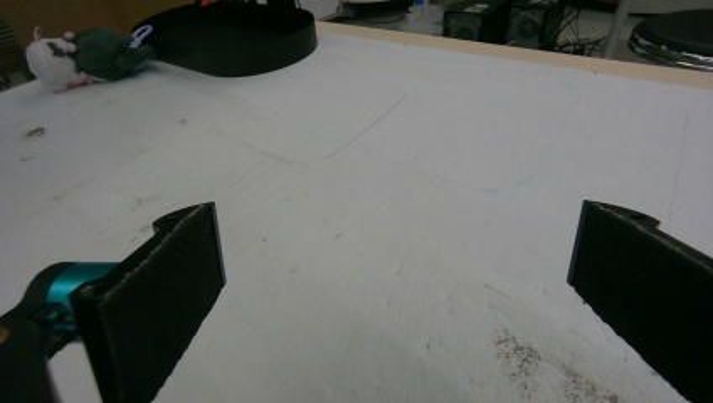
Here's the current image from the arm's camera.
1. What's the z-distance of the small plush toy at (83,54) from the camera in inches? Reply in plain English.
Its depth is about 16.4 in.
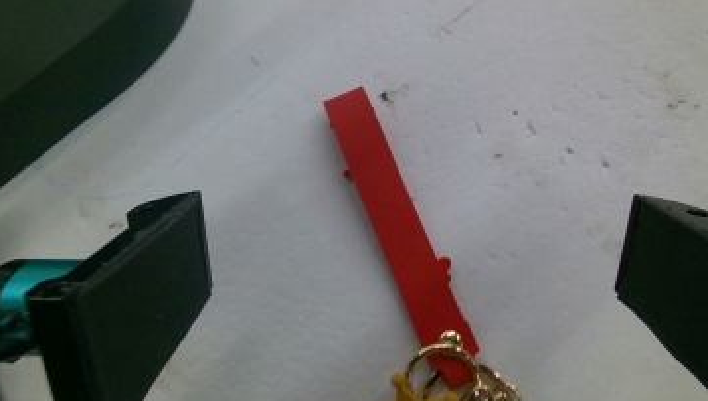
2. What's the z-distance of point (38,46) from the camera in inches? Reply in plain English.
Its depth is about 7.3 in.
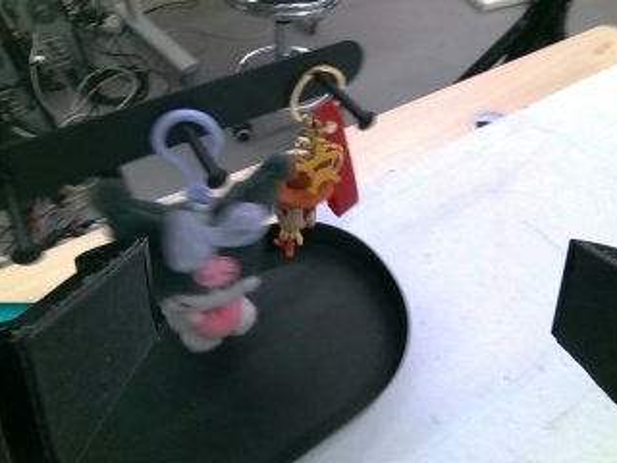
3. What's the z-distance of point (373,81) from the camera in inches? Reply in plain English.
Its depth is about 59.2 in.
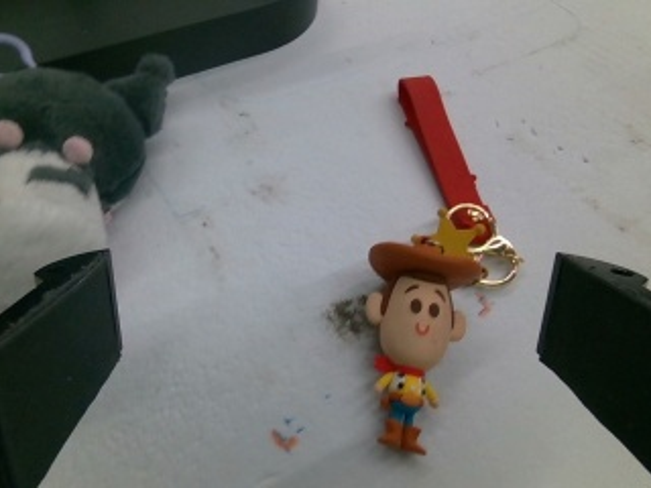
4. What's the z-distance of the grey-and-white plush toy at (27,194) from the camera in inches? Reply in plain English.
Its depth is about 4.9 in.
